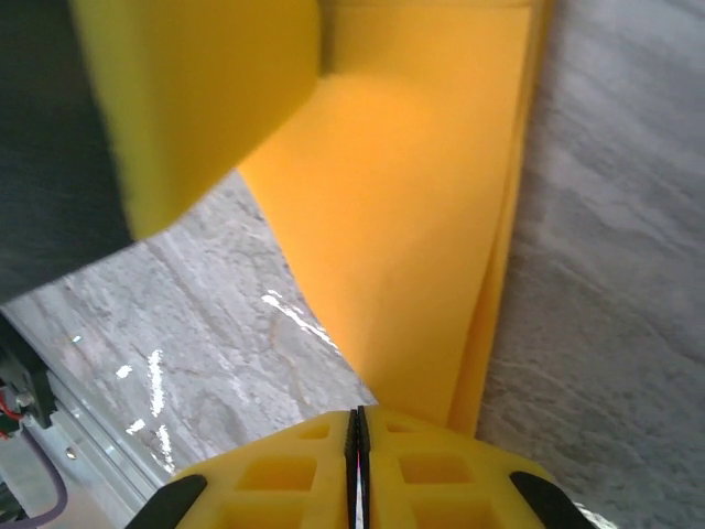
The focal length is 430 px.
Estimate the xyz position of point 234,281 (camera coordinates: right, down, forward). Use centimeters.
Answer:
(-3.2, 0.4, 11.6)

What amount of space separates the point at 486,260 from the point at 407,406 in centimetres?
3.9

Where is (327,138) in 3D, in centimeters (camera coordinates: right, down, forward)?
(-0.5, -2.3, 7.8)

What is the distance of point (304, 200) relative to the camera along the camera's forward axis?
3.45 inches

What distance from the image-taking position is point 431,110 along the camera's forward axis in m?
0.065

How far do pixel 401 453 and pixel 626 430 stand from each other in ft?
0.117

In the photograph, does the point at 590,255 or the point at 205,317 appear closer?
the point at 590,255

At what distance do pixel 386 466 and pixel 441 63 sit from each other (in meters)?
0.061

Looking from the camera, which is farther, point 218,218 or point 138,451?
point 138,451

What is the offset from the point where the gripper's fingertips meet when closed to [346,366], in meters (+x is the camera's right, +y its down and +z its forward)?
(-0.003, -0.012, 0.008)

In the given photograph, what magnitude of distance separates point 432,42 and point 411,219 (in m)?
0.027

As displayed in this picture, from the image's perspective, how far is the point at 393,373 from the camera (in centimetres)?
9.1

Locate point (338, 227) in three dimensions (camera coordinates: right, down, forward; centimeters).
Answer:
(-0.3, -0.7, 8.5)

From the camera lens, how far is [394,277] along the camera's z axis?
0.081 m

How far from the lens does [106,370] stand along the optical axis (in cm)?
20.9

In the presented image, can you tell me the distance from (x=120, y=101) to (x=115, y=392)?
21.1 cm

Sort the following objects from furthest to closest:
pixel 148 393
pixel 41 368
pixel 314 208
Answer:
1. pixel 41 368
2. pixel 148 393
3. pixel 314 208

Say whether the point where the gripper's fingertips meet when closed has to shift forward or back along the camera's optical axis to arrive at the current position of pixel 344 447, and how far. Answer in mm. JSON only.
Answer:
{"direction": "back", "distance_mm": 22}

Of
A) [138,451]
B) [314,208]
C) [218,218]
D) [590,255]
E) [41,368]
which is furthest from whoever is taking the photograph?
[41,368]

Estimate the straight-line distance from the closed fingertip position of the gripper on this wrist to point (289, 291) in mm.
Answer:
35

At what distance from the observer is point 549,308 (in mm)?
67

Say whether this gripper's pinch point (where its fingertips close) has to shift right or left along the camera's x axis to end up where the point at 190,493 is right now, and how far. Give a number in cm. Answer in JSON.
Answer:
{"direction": "left", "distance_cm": 2.4}

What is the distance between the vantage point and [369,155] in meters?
0.075

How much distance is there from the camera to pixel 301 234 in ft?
0.303

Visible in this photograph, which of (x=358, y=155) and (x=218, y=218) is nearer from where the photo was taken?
(x=358, y=155)

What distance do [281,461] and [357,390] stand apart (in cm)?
3.4

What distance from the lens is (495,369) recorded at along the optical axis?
7.7 cm
